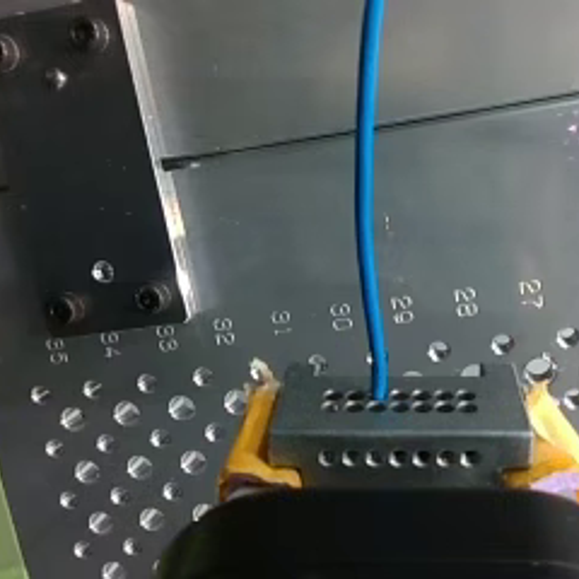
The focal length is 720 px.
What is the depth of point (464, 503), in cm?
8.0
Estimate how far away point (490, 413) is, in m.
0.11
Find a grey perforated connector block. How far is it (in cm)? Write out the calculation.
Location: (445, 435)
Edge pixels: (271, 425), (529, 425)
Size in pixels = 529 - 271 = 258 px
Actual size: about 4.0 cm
Depth = focal length * actual size / size in pixels = 720 * 4.0 / 258 = 11.2 cm
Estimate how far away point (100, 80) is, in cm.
21.9
